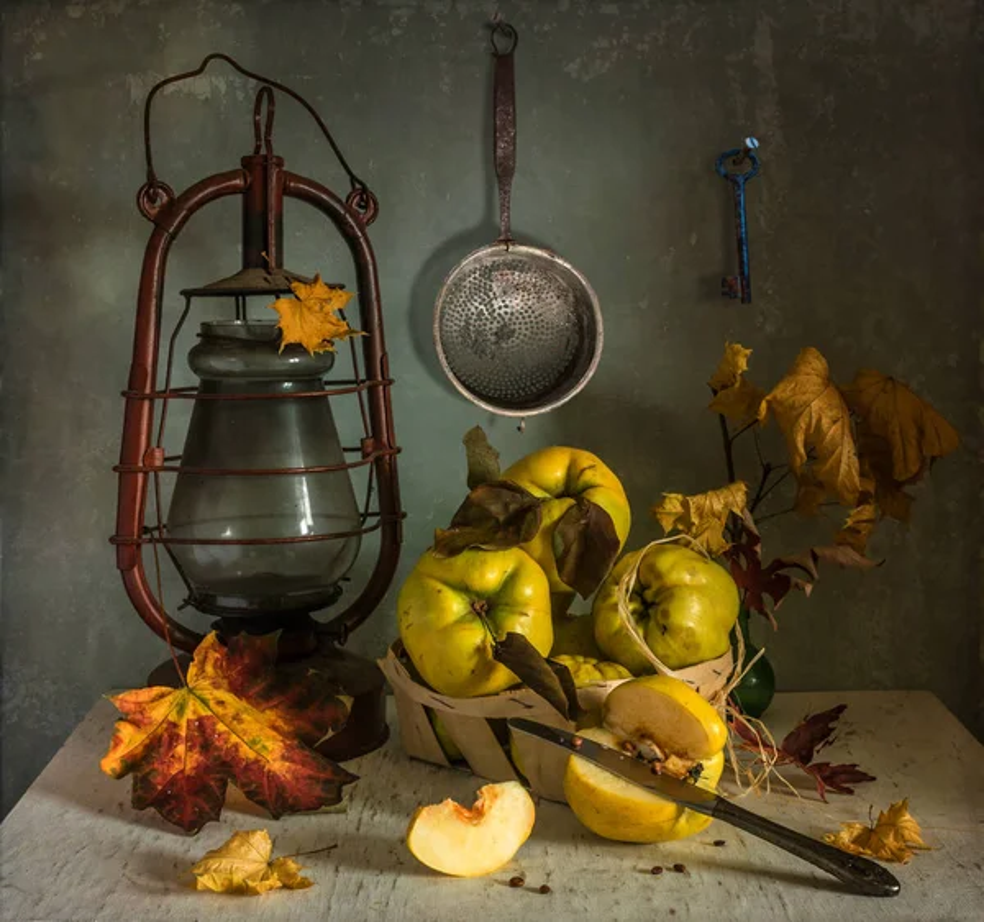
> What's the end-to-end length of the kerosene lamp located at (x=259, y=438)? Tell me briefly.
Maybe 38.5 cm.
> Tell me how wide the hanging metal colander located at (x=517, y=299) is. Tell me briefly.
Probably around 9.8 cm.
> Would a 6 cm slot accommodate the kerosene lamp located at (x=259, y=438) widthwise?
no
